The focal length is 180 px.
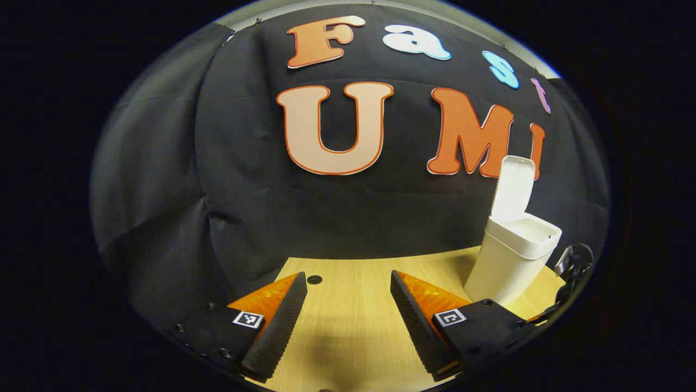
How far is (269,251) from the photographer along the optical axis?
0.619m

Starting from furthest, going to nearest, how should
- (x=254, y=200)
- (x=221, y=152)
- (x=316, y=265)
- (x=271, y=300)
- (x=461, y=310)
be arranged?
(x=316, y=265), (x=254, y=200), (x=221, y=152), (x=271, y=300), (x=461, y=310)

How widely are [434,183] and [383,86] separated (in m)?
0.379

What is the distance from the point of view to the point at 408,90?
0.394 meters

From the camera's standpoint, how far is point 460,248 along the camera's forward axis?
65.6 cm

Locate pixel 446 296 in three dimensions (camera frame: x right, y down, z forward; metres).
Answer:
(0.068, 0.075, 0.088)

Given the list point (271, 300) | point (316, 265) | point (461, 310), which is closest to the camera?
point (461, 310)

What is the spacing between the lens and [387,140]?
1.538ft

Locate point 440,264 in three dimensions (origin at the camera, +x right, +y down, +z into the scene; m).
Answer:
(0.389, 0.305, 0.613)

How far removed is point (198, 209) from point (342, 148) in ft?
1.632

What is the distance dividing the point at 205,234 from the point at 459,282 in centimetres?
90.5

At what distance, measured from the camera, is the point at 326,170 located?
51.7 cm

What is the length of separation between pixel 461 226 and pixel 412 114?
0.525 meters

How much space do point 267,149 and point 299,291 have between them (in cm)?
52.7

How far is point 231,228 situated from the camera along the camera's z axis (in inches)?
19.26

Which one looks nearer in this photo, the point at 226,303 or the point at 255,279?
the point at 226,303

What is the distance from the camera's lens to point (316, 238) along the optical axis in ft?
2.141

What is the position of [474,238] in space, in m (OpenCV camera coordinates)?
(0.581, 0.199, 0.626)

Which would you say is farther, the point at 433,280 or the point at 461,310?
the point at 433,280

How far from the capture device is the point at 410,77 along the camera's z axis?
0.373 meters

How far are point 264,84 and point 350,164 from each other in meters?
0.442

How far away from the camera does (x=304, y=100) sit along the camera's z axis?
428 mm
